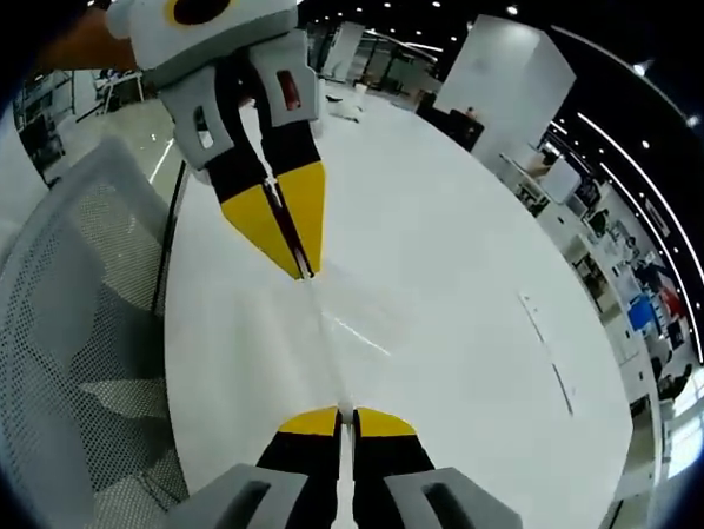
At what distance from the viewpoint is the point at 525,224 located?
29.53 inches

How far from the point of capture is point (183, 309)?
21.3 cm

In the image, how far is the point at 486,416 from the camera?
0.778 feet

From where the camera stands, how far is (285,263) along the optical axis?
0.365 feet

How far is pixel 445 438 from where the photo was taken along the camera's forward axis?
208mm

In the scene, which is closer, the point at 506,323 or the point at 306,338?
the point at 306,338

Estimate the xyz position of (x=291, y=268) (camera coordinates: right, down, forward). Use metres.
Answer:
(-0.028, 0.001, 0.112)

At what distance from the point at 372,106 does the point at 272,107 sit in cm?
129.3

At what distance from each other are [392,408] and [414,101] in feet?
19.257

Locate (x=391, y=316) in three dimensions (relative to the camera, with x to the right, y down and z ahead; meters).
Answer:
(0.048, 0.062, 0.293)

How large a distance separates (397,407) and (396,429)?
16.4 centimetres

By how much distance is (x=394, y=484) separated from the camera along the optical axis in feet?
0.150

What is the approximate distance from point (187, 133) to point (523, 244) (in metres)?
0.786

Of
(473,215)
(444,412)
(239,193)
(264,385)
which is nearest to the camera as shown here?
(239,193)

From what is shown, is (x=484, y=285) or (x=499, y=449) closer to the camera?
(x=499, y=449)

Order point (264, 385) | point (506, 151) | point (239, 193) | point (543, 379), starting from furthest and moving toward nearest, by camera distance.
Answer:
point (506, 151) → point (543, 379) → point (264, 385) → point (239, 193)

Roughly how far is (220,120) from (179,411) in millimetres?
224

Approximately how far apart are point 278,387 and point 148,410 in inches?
5.47

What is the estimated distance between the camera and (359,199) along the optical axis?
438 mm

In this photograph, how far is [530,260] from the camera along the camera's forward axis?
1.849 ft

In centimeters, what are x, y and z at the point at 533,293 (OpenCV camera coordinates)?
(41.9, 5.6, 45.8)

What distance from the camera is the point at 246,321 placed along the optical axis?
0.232 m

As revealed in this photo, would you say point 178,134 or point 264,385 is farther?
point 264,385
